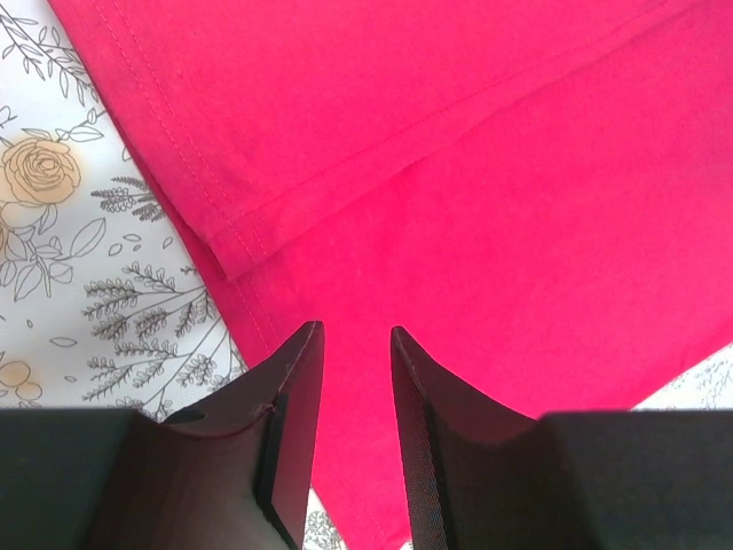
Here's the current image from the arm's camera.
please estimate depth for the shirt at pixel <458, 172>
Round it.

0.22 m

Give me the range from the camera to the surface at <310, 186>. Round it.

0.20 m

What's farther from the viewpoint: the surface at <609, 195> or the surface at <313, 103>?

the surface at <609, 195>

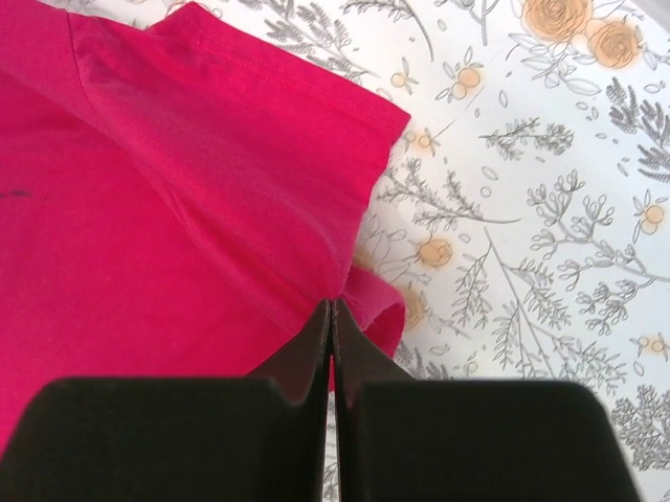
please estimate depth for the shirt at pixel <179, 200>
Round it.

0.23 m

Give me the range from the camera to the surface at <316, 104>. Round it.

0.25 m

